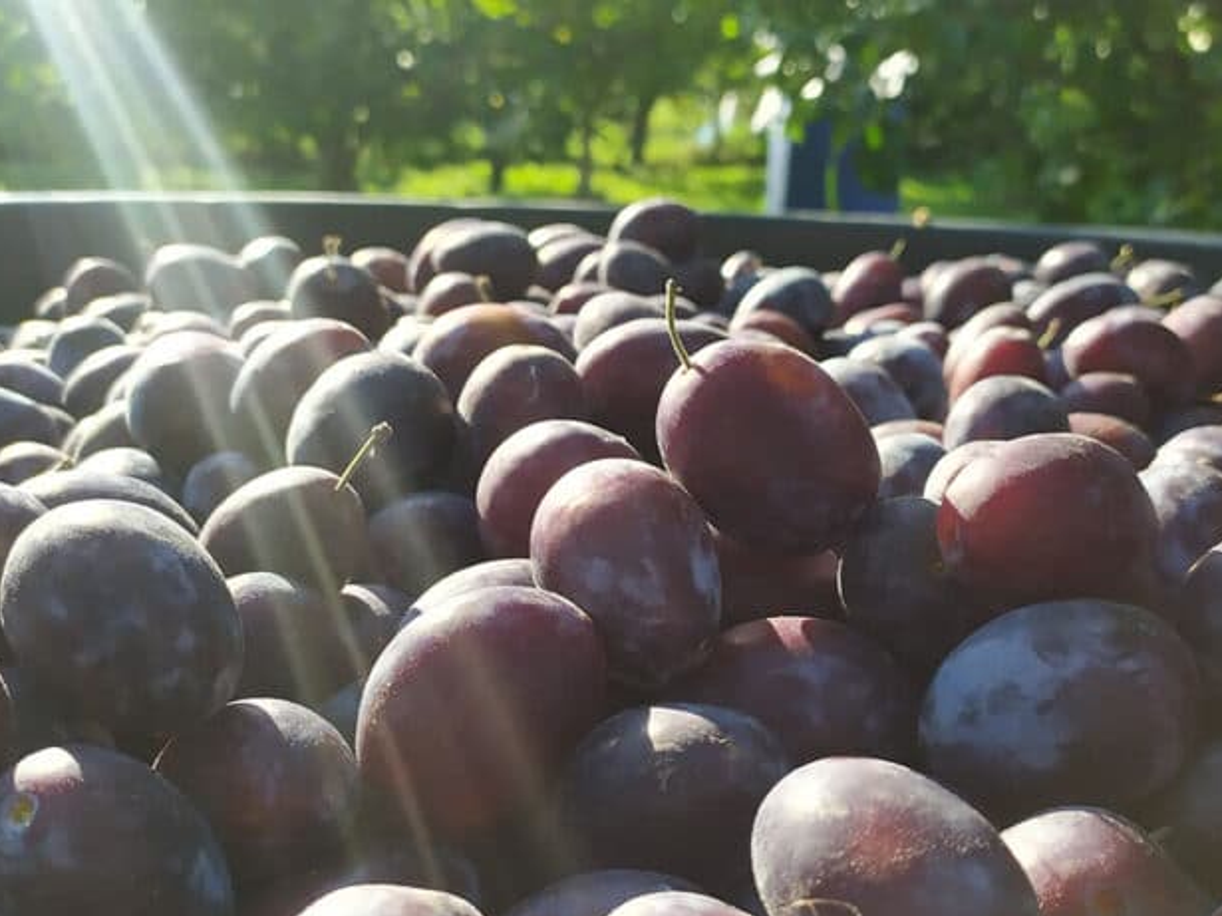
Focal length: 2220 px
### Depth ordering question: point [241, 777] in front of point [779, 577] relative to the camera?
yes

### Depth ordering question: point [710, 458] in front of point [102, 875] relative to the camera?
no

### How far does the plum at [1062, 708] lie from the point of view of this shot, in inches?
13.4

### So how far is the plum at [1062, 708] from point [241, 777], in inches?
5.0

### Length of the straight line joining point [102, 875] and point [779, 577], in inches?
5.5

